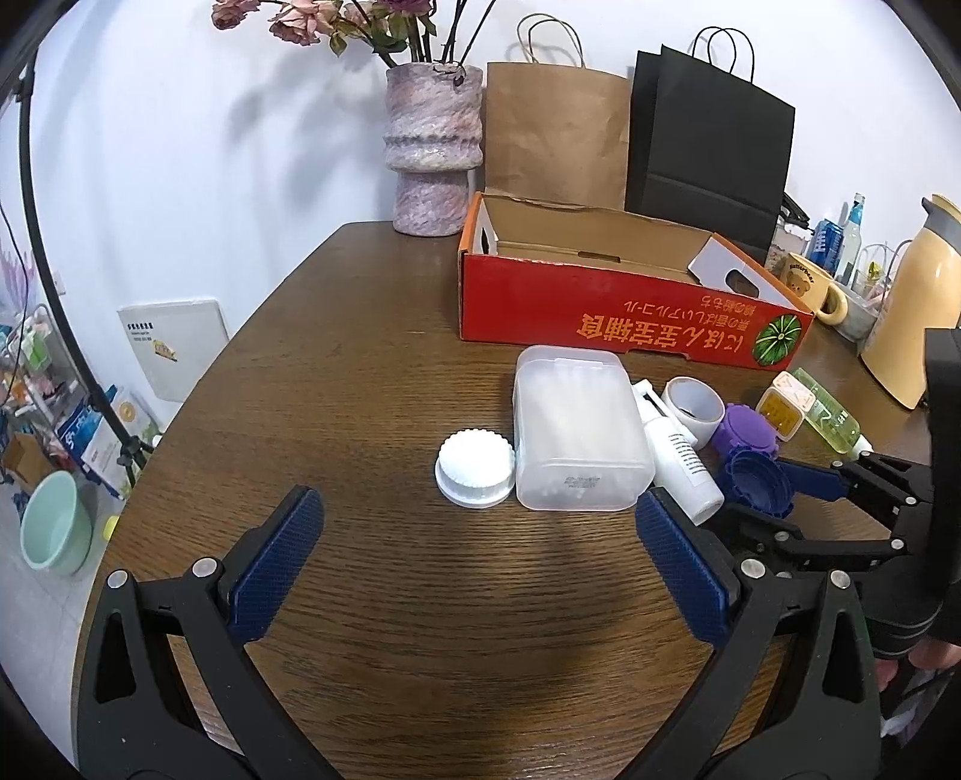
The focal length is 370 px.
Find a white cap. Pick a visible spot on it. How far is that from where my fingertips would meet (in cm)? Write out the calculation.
Where the fingertips would meet: at (477, 476), depth ~ 13.1 cm
White cap: at (476, 459), depth ~ 17.3 cm
Forward = object depth - fingertip depth = 17.3 - 13.1 = 4.2 cm
Right of the fingertips ~ 0.0 cm
Down from the fingertips ~ 0.3 cm
Total distance = sqrt(forward**2 + right**2 + down**2) = sqrt(4.2**2 + 0.0**2 + 0.3**2) = 4.2 cm
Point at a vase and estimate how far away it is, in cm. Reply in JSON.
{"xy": [433, 149], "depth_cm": 37.6}
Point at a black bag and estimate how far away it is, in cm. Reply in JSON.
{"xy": [709, 149], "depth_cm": 35.7}
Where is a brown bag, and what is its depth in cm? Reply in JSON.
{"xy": [553, 132], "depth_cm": 40.8}
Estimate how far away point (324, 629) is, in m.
0.116
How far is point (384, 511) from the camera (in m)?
0.164
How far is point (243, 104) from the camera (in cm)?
39.4
